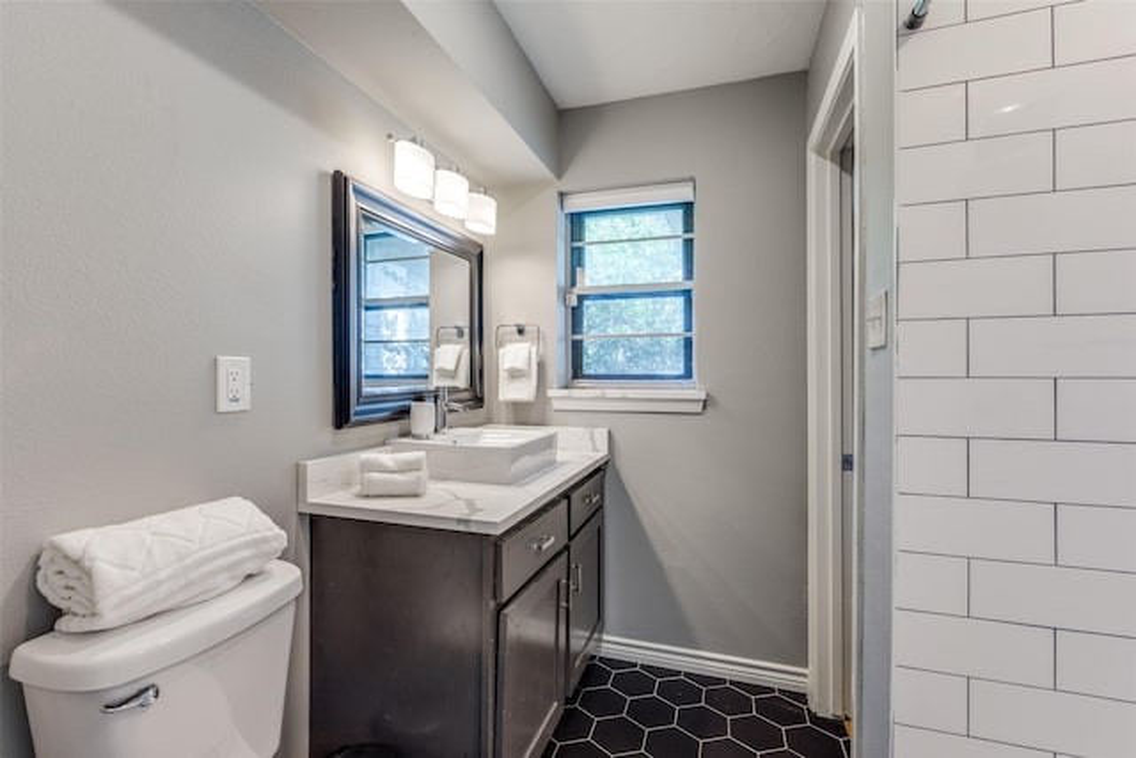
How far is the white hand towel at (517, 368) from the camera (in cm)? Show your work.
Endpoints: (517, 342), (517, 402)
True size ≈ 25.8 cm
Size in the image = 402 − 342 = 60 px
Focal length ≈ 480 px
Distance from the camera = focal length × true size / size in the image = 480 × 25.8 / 60 = 206.4 cm
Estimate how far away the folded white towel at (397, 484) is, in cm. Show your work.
Endpoints: (358, 484), (427, 484)
True size ≈ 17.7 cm
Size in the image = 427 − 358 = 69 px
Distance from the camera = focal length × true size / size in the image = 480 × 17.7 / 69 = 123.1 cm
